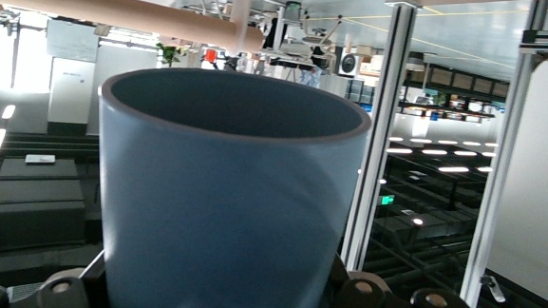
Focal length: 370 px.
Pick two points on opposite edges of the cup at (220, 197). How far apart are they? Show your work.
True size ≈ 6.6 cm
Endpoints: (101, 197), (351, 197)
Apparent size = 351 − 101 = 250 px
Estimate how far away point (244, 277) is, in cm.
8.5
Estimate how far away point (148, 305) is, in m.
0.09
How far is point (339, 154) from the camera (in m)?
0.09
